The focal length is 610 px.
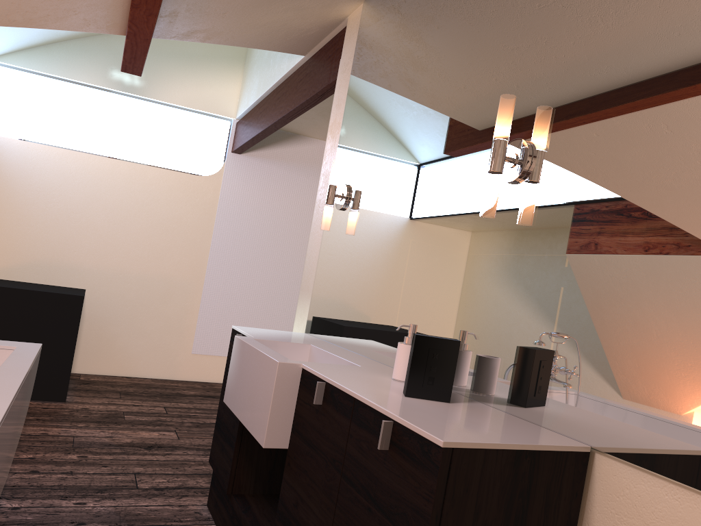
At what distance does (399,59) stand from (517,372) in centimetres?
154

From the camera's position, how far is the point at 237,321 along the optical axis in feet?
19.3

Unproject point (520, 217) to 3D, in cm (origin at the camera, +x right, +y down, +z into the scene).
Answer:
(45, -18, 160)

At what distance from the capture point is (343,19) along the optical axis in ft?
10.8

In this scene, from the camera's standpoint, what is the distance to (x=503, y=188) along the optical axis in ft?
5.56

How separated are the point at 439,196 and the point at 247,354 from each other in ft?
2.90

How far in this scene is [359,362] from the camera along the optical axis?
212 cm

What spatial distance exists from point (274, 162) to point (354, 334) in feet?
12.6

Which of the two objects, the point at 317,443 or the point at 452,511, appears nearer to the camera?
the point at 452,511

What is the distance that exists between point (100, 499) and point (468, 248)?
81.3 inches

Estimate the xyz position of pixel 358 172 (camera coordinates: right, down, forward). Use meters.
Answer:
(0.03, -0.51, 2.69)

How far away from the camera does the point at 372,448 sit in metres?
1.39

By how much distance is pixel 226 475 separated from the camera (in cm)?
252

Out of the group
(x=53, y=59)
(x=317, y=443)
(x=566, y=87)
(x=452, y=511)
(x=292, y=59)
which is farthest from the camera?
(x=53, y=59)

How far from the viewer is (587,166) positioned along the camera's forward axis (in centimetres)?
141

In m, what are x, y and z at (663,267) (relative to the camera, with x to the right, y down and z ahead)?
(0.61, -0.04, 1.18)

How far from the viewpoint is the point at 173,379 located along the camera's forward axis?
18.7 feet

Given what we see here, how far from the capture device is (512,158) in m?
1.65

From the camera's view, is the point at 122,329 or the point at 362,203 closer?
the point at 362,203

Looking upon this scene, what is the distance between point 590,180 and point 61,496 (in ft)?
8.40

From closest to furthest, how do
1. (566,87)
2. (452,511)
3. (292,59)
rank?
1. (452,511)
2. (566,87)
3. (292,59)

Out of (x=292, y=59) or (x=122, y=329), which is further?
(x=122, y=329)

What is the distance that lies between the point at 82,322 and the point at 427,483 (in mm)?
4877
